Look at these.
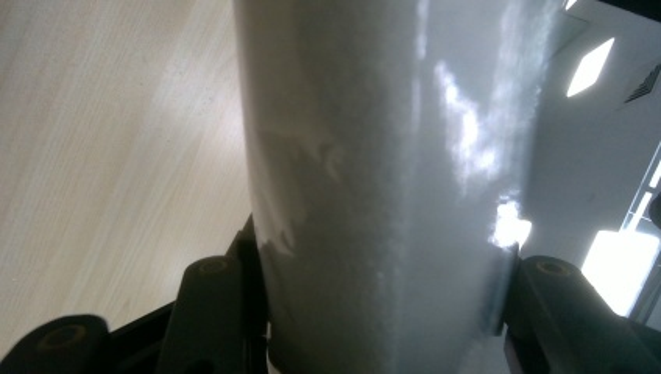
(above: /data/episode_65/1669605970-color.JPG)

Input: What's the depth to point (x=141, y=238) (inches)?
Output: 9.7 inches.
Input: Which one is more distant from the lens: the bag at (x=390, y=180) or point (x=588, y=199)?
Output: Point (x=588, y=199).
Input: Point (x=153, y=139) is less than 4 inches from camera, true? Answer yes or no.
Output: No.
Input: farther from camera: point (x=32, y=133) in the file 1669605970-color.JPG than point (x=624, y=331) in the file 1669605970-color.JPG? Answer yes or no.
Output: Yes.
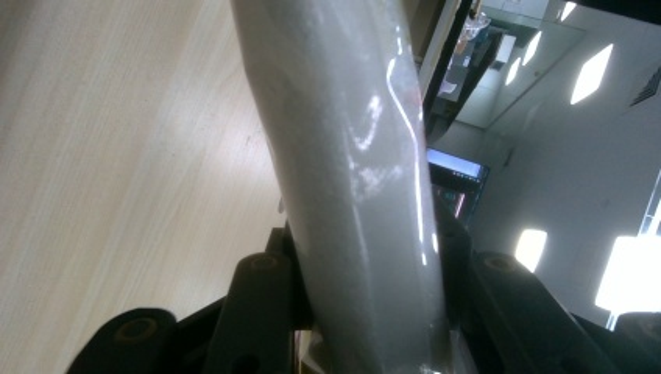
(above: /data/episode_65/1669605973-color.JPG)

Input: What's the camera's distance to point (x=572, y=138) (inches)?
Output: 137.5 inches.
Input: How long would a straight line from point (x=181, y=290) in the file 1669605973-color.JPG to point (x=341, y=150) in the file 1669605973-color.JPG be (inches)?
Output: 12.7 inches.
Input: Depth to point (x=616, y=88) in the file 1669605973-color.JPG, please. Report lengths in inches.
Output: 126.4 inches.
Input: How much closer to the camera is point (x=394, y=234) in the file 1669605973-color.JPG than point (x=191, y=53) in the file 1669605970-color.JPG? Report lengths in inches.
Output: 6.0 inches.
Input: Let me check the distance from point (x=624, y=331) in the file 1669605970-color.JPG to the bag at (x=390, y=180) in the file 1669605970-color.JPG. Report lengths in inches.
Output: 1.9 inches.
